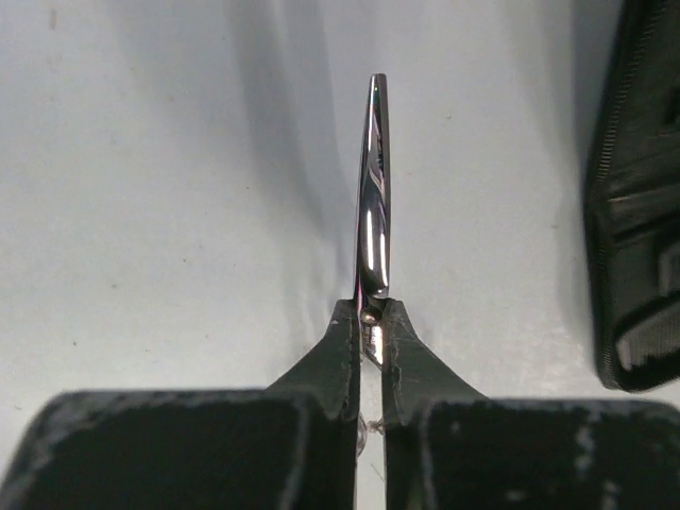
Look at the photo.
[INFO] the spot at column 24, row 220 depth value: 5.8 inches
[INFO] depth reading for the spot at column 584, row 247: 7.0 inches
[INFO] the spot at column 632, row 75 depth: 4.8 inches
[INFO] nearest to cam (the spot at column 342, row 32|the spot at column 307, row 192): the spot at column 342, row 32
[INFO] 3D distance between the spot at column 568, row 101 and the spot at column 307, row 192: 3.7 inches
